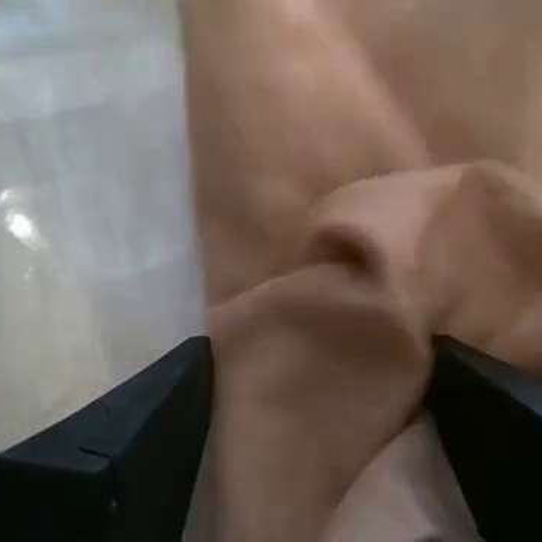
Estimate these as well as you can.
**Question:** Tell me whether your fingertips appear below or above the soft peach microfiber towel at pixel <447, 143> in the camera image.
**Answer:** Below.

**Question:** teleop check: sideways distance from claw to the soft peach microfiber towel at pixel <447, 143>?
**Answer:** Right by 3.3 cm.

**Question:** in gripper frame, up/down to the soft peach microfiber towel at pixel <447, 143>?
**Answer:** Up by 4.3 cm.

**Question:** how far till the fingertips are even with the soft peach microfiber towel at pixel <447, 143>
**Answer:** 3.6 cm.

